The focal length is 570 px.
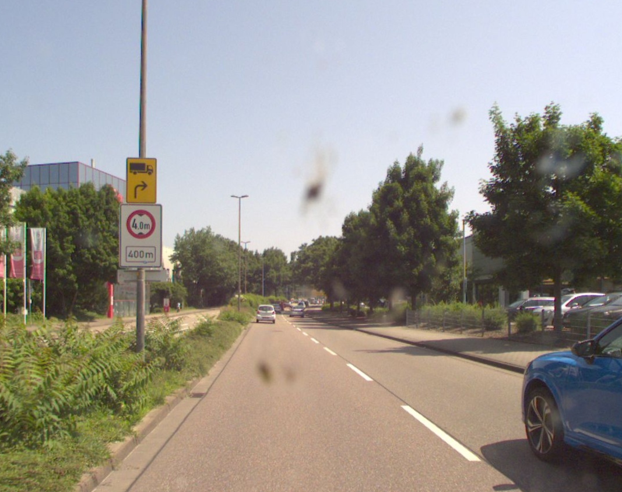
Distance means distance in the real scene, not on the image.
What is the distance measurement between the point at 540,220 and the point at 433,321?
12.5 m

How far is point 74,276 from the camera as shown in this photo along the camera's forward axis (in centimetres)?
4521

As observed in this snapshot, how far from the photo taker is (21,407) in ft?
12.7

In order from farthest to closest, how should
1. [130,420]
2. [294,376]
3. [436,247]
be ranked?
[436,247], [294,376], [130,420]

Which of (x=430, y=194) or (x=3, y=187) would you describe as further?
(x=430, y=194)

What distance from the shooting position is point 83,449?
4502 millimetres

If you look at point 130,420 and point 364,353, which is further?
point 364,353

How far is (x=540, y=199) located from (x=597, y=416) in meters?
15.0

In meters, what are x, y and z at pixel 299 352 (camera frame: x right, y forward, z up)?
(-0.44, 18.23, -3.44)

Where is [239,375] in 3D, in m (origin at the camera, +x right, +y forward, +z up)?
(-1.59, 12.04, -2.80)

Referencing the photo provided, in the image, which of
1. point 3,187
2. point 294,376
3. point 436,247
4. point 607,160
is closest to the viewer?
point 294,376

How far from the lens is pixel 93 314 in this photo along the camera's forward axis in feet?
185

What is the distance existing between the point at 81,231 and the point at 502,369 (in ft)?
135

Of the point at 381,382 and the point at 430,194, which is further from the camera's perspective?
the point at 430,194

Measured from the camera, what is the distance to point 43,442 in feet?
14.0

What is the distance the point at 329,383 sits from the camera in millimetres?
10873

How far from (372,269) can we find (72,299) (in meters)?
29.8

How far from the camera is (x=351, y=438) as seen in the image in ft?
20.6

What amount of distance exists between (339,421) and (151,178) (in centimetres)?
646

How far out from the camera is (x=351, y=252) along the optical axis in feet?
156

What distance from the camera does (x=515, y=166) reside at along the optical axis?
1973cm

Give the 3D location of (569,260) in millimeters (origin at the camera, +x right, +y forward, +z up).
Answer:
(7710, 17523, -469)

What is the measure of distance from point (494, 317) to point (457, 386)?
15667 millimetres
